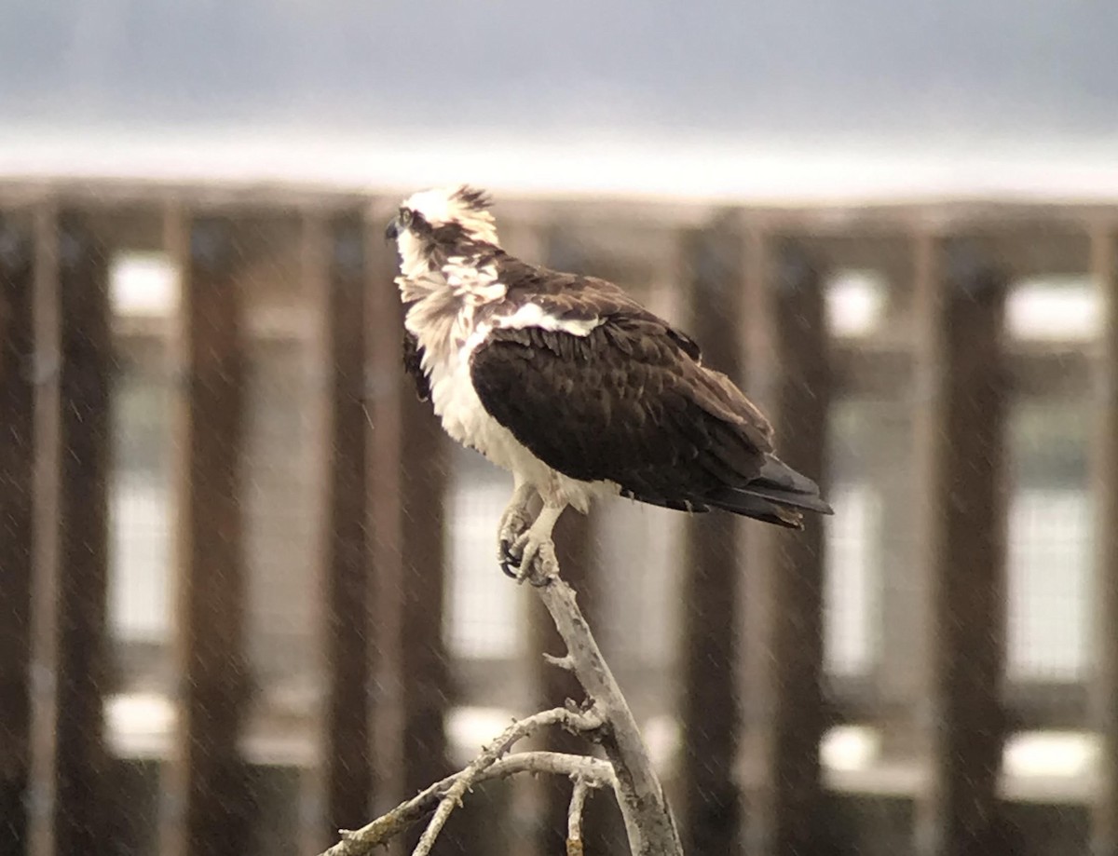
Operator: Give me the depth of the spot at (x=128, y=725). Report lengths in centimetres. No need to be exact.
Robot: About 213cm.
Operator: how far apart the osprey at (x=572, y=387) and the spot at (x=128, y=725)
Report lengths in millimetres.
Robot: About 728mm.
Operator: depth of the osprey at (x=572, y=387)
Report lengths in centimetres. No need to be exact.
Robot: About 182cm.
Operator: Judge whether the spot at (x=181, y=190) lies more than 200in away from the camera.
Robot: No.
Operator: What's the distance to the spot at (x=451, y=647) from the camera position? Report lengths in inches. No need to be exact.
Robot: About 82in.
